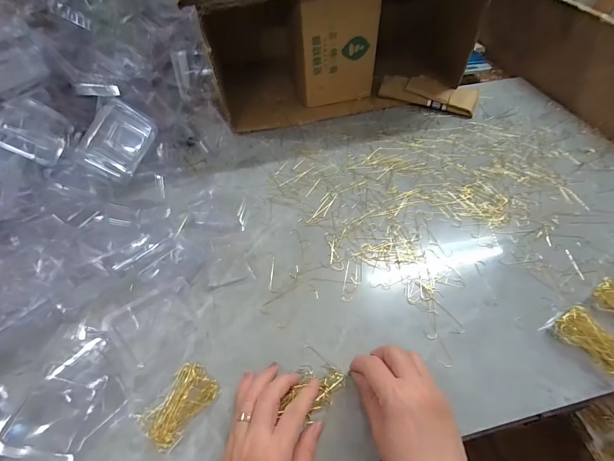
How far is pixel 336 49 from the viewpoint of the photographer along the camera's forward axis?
571 millimetres

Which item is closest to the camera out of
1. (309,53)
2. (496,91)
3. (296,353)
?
(296,353)

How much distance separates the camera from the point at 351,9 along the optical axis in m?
0.526

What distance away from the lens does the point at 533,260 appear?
0.402m

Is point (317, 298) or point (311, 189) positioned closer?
point (317, 298)

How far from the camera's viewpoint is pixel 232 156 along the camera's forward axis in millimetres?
560

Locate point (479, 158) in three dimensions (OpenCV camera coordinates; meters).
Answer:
(0.319, -0.133, 0.543)

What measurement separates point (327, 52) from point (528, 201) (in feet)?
1.455

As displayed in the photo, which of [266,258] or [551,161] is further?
[551,161]

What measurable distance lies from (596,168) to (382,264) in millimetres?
456

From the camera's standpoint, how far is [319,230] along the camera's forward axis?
443mm

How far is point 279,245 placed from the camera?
0.428 meters

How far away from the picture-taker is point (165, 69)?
1.893ft

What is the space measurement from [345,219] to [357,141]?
0.205 meters

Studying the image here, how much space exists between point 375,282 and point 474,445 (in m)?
0.513

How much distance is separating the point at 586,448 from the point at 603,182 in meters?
0.416

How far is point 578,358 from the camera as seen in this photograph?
1.057 feet

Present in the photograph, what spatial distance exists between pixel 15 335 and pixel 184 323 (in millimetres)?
198

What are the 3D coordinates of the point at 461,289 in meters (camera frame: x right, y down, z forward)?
(0.200, 0.076, 0.380)

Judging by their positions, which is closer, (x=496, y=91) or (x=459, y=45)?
(x=459, y=45)

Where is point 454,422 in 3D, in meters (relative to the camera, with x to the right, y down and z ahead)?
(0.128, 0.166, 0.255)

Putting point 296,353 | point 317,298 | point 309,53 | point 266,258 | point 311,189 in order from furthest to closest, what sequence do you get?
1. point 309,53
2. point 311,189
3. point 266,258
4. point 317,298
5. point 296,353

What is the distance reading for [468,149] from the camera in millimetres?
558
